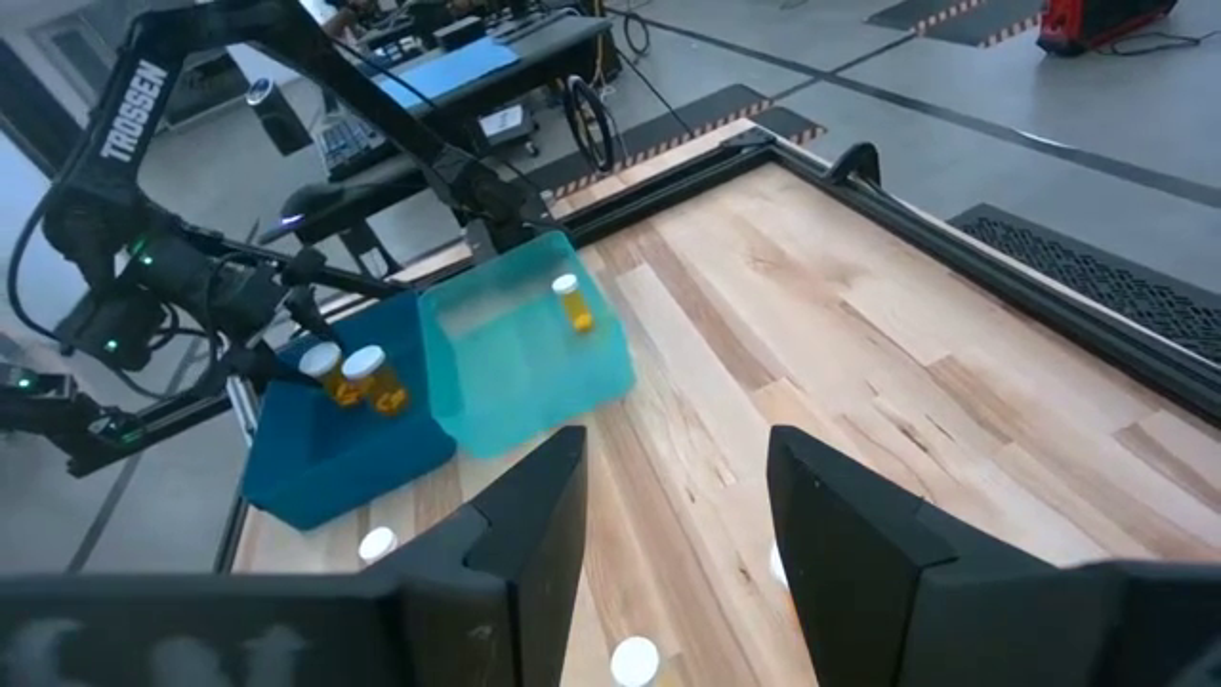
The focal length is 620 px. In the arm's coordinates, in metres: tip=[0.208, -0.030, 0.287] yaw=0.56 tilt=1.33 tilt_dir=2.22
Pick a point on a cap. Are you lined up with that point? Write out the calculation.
Cap: at (634, 659)
Going straight down, the gripper lands: below the image
Error right in the image ≈ -0.103 m
Error up in the image ≈ 0.127 m
Image right, in the arm's axes = (cos(yaw), sin(yaw)) = (cos(0.56), sin(0.56)) = (0.847, 0.531)
Image up, in the arm's axes = (-sin(yaw), cos(yaw)) = (-0.531, 0.847)
Move = error right × image right + error up × image up = -0.103 × (0.847, 0.531) + 0.127 × (-0.531, 0.847) = (-0.155, 0.053) m
New position = tip + move = (0.208, -0.030) + (-0.155, 0.053) = (0.053, 0.023) m
Length of the move = √((-0.155)² + 0.053²) = 0.164 m
Lined up (within 0.02 m)? 0.164 ≥ 0.02, so no
